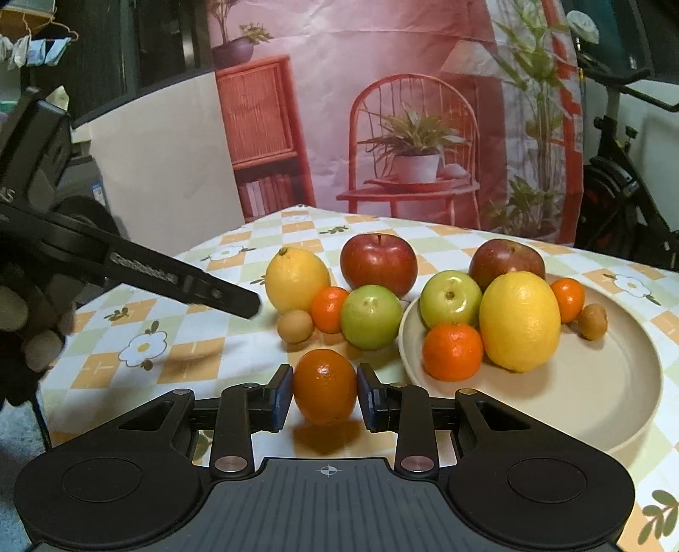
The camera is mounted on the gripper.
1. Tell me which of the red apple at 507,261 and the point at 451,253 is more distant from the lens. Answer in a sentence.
Of the red apple at 507,261 and the point at 451,253, the one farther from the camera is the point at 451,253.
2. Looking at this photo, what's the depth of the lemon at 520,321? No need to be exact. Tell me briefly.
The camera depth at the lemon at 520,321 is 15cm.
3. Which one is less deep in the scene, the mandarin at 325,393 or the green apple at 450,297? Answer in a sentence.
In the comparison between the mandarin at 325,393 and the green apple at 450,297, the closer to the camera is the mandarin.
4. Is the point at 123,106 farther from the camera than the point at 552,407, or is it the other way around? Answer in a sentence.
Comparing the point at 552,407 and the point at 123,106, the more distant object is the point at 123,106.
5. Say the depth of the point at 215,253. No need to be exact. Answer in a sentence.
The z-distance from the camera to the point at 215,253 is 47cm.
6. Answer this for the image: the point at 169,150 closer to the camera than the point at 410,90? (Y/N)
N
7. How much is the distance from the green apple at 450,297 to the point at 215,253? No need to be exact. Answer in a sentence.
In the real scene, the green apple at 450,297 and the point at 215,253 are separated by 38cm, point to point.
